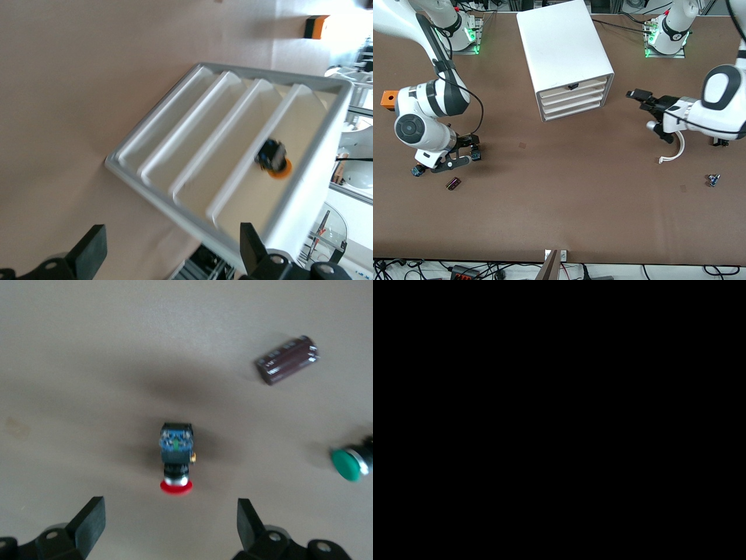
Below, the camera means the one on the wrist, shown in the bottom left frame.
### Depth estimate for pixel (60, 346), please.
241 millimetres

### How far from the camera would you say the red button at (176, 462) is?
248 millimetres

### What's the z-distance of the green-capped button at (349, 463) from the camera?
251 millimetres

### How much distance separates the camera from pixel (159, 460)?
280 millimetres

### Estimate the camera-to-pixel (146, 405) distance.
259 millimetres

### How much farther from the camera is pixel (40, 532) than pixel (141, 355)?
75 millimetres

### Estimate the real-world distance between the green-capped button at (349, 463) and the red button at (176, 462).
194 millimetres

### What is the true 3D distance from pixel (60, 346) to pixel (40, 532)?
260 millimetres

